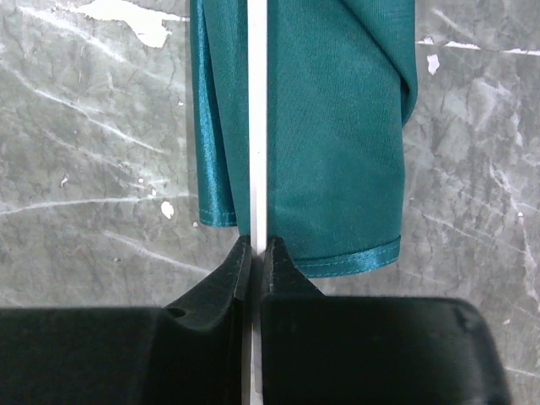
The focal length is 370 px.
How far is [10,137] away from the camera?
157 mm

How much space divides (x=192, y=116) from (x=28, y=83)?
67 millimetres

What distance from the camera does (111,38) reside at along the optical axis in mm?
147

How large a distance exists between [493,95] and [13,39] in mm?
213

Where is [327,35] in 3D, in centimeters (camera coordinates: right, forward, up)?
(2.3, 14.1, 6.5)

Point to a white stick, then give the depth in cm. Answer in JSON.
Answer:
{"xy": [256, 110], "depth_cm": 14.1}

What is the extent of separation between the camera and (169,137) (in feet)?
0.540

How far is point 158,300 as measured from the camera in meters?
0.196

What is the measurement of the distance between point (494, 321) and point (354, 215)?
0.160 metres

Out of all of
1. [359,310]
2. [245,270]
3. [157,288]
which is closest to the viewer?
[359,310]

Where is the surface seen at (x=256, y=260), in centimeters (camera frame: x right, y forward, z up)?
(-0.4, 12.0, -1.9)

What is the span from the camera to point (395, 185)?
0.152 metres

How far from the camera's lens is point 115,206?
174 mm

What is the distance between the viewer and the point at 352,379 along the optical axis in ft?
0.098

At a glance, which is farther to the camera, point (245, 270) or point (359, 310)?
point (245, 270)

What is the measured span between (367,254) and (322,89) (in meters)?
0.068

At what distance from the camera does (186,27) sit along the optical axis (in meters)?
0.149
